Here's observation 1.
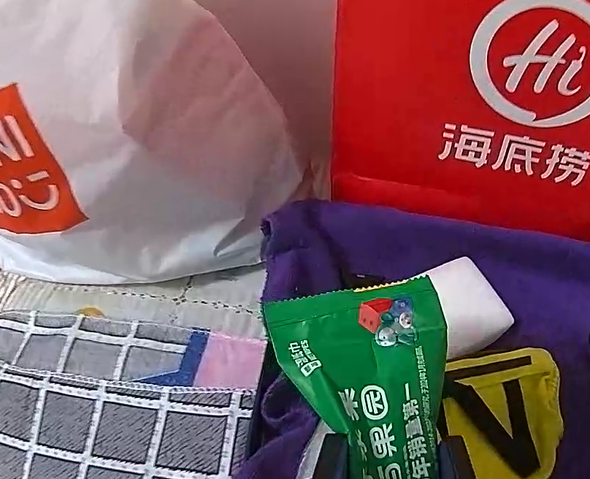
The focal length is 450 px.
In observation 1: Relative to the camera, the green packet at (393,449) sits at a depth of 11 cm.
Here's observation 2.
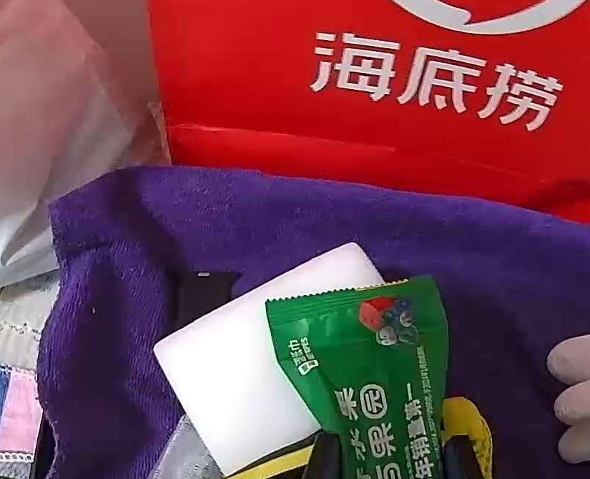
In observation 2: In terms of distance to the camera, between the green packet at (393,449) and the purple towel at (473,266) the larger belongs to the purple towel.
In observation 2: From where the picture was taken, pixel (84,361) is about 14 cm away.
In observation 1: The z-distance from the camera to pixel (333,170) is 29 cm.
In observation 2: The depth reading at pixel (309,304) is 14 cm.
